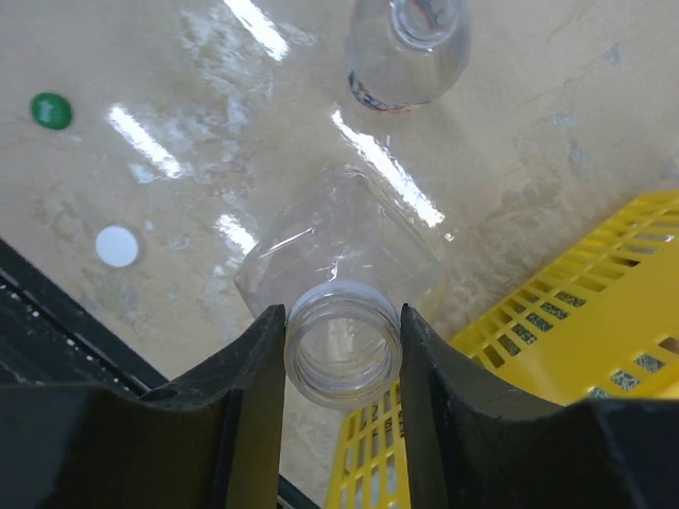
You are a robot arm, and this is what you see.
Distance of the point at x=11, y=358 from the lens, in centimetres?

40.9

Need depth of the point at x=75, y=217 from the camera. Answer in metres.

0.386

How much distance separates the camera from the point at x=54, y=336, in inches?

16.1

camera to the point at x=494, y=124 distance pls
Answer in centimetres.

38.2

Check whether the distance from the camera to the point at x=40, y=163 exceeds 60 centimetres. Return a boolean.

false

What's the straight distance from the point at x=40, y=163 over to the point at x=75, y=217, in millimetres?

55

